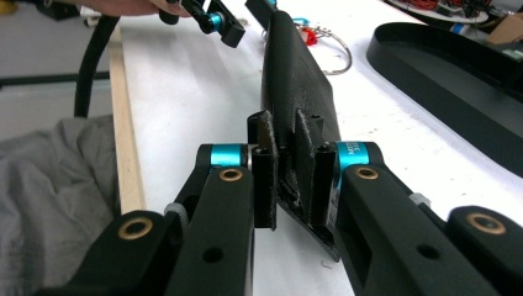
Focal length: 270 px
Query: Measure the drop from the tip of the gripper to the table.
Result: 7.2 cm.
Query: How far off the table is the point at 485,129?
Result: 1.9 cm.
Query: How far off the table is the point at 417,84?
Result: 1.8 cm.
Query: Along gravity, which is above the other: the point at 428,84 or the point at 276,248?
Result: The point at 428,84.
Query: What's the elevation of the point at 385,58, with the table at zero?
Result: 2.1 cm.
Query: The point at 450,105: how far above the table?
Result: 2.0 cm.
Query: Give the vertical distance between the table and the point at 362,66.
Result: 0.0 cm.
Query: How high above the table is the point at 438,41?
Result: 1.5 cm.
